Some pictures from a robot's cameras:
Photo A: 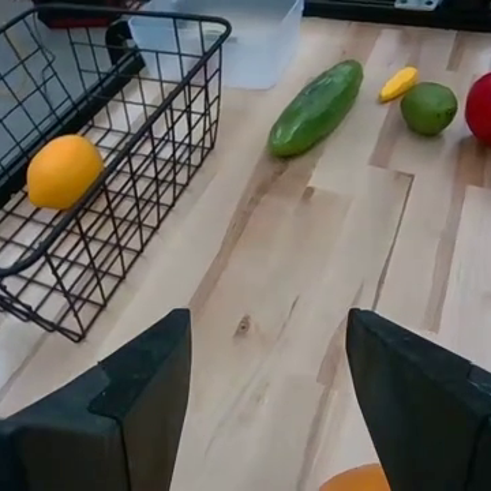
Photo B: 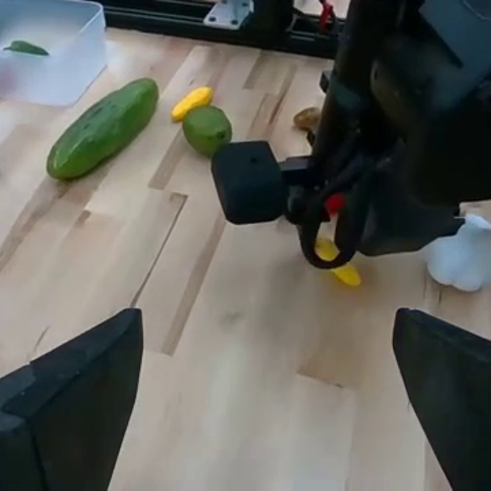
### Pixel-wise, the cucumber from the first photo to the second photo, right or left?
left

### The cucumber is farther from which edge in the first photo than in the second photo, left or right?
left

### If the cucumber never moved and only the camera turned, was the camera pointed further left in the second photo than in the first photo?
no

